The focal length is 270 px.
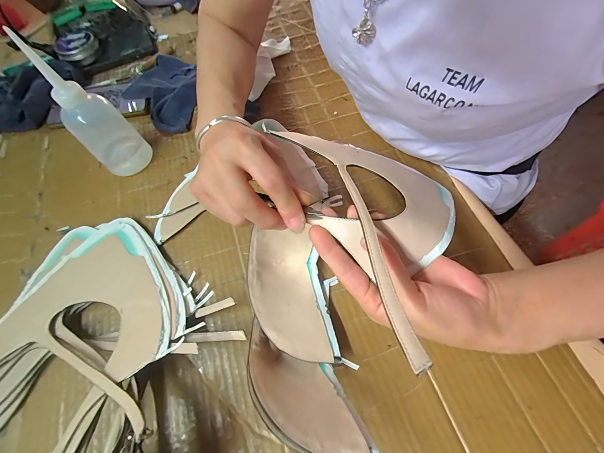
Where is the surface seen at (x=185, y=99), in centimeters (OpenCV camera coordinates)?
(-18.1, -19.7, 41.4)

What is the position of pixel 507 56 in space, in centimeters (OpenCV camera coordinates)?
(12.9, -10.7, 17.0)

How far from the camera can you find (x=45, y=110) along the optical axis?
0.427 m

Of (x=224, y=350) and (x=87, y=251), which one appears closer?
(x=224, y=350)

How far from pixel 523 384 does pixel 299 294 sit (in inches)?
8.57

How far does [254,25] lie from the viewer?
0.328 m

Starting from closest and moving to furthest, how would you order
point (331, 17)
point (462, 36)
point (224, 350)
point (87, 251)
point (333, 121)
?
point (462, 36) < point (331, 17) < point (224, 350) < point (87, 251) < point (333, 121)

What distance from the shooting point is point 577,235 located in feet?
2.966

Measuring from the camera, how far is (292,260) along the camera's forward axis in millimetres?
296

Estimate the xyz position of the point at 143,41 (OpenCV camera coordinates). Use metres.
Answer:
(-0.302, -0.354, 0.511)

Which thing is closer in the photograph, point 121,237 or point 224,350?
point 224,350

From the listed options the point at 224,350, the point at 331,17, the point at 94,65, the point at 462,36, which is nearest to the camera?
the point at 462,36

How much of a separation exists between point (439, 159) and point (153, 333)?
36.2cm

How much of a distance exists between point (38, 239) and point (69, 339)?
16.0 cm

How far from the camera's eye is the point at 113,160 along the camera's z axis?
1.221 ft

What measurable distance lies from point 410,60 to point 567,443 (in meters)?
0.337

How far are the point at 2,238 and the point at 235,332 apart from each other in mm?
336

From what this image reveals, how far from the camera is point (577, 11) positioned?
137 millimetres

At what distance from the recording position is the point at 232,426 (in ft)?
0.810

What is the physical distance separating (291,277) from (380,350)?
0.376 feet

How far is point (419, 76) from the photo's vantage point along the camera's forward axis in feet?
0.685

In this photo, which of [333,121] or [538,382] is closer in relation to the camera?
[538,382]

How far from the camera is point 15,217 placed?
0.354m
